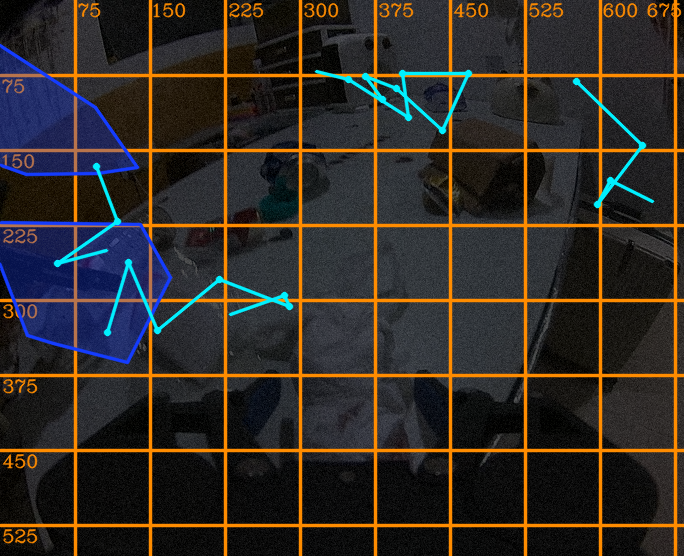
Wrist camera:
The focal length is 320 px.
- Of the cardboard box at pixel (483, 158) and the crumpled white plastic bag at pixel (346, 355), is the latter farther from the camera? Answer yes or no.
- no
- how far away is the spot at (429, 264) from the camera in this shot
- Approximately 25.2 cm.
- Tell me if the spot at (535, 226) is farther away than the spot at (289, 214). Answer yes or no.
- no
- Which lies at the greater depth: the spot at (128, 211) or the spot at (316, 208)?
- Probably the spot at (128, 211).
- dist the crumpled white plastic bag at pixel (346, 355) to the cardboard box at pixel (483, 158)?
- The distance is about 25.8 cm.
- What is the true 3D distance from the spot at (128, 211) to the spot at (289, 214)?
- Looks like 102.3 cm.
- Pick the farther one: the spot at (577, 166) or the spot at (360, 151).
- The spot at (360, 151), it's more distant.
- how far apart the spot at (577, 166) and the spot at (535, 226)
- That's roughly 24.0 cm.
